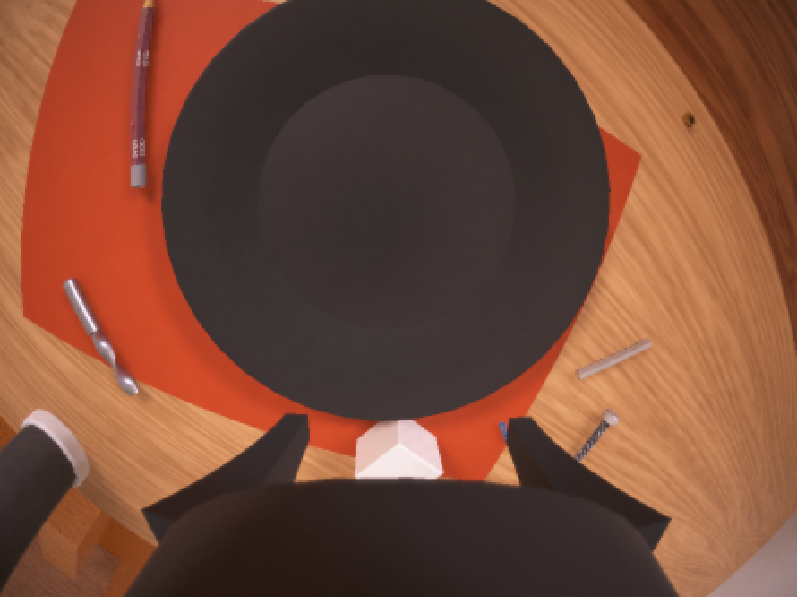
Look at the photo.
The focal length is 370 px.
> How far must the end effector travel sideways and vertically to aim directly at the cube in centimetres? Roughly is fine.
That's 1 centimeter left and 7 centimeters down.
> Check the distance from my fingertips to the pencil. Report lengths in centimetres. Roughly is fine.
approx 23 centimeters
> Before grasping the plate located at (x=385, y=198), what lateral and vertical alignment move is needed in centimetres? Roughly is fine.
1 centimeter left and 7 centimeters up to line up with the plate.
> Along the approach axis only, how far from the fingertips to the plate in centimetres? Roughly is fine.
About 10 centimeters.
